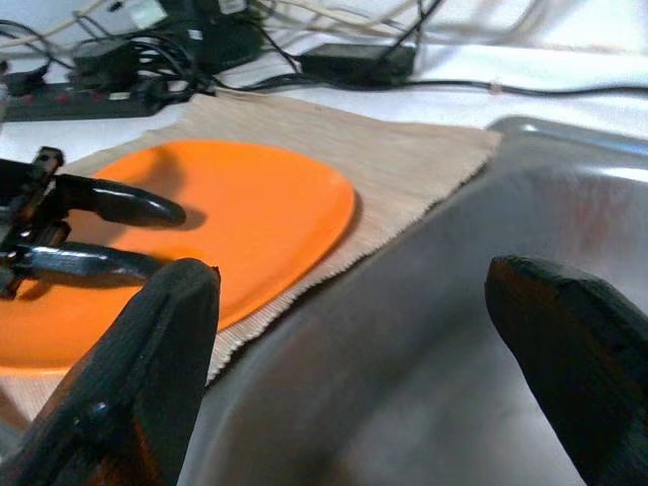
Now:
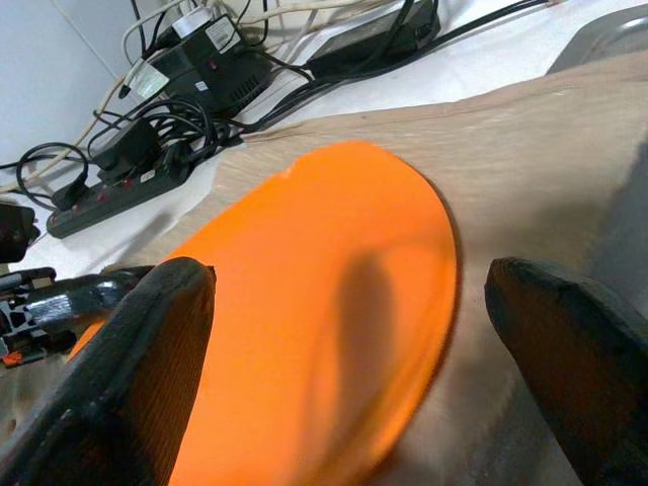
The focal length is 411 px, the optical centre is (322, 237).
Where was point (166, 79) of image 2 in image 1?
[163, 13]
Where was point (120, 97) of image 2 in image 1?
[108, 10]
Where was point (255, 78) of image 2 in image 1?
[247, 48]
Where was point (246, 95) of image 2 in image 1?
[233, 60]
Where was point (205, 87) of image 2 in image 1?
[199, 37]
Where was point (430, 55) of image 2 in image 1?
[398, 92]
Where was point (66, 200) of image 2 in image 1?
[19, 86]
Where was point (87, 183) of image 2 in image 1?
[47, 78]
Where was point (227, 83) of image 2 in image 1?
[220, 42]
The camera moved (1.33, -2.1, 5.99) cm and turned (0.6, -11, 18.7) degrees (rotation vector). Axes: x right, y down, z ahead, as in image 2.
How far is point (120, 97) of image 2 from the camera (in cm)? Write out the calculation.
In image 1: (108, 10)
Lens distortion: small
Corrected for the turn = (108, 10) rotated by (-0.6, 11, -18.7) degrees = (147, 96)
Shift in x = 147 − 120 = 27 px
Pixels from centre = 147 − 322 = -175 px
Depth = (focal length × move right − pixels from centre × move ahead) ÷ shift = (411 × 1.33 − (-175) × 5.99) ÷ 27 = (546.63 − (-1048.25)) ÷ 27 = 1594.88 ÷ 27 = 59.1 cm
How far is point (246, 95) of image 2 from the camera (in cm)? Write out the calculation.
In image 1: (233, 60)
Lens distortion: small
Corrected for the turn = (233, 60) rotated by (-0.6, 11, -18.7) degrees = (263, 95)
Shift in x = 263 − 246 = 17 px
Pixels from centre = 263 − 322 = -59 px
Depth = (focal length × move right − pixels from centre × move ahead) ÷ shift = (411 × 1.33 − (-59) × 5.99) ÷ 17 = (546.63 − (-353.41)) ÷ 17 = 900.04 ÷ 17 = 52.9 cm
